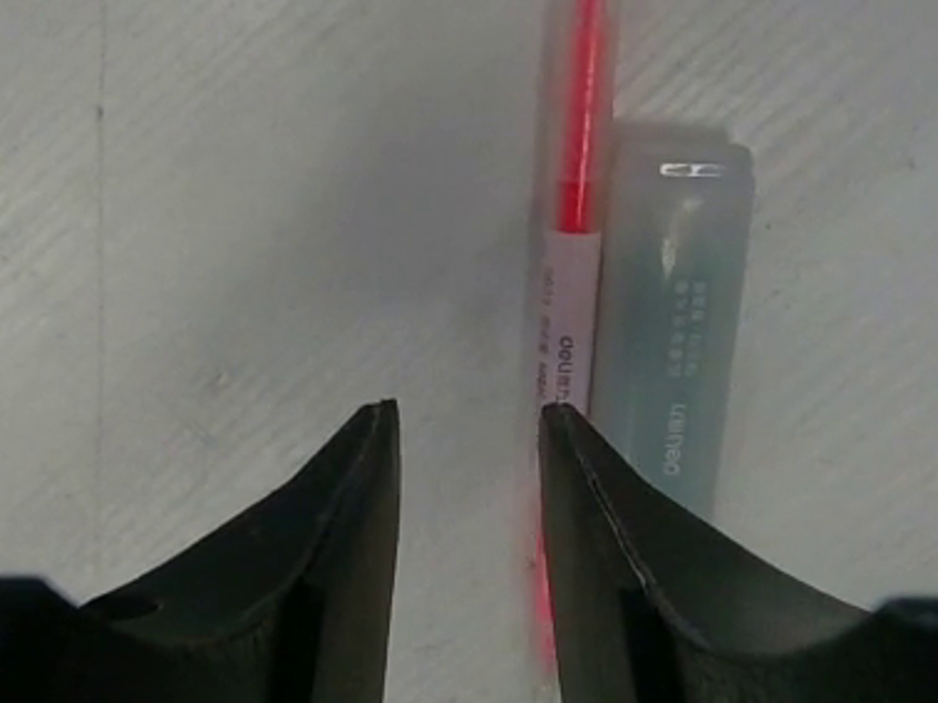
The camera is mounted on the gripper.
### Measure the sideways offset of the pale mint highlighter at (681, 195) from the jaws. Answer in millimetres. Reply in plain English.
For the pale mint highlighter: 35 millimeters right.

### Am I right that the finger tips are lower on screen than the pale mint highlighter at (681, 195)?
Yes.

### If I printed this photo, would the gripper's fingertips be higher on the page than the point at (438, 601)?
Yes.

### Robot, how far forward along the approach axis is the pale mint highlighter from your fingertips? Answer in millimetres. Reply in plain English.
I'd say 31 millimeters.

